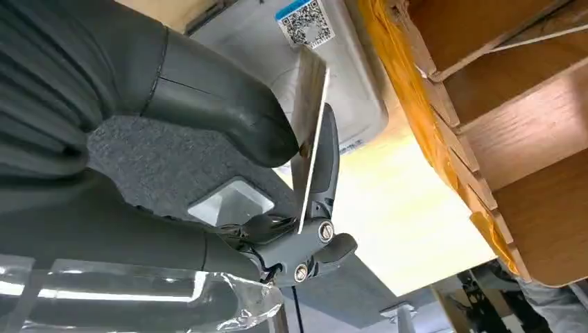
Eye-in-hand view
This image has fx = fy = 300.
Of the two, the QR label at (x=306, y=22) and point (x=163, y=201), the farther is point (x=163, y=201).
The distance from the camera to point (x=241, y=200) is 1.33 m.
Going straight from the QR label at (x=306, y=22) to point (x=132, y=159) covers 1.22 m.
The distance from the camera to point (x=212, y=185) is 1.34 m.
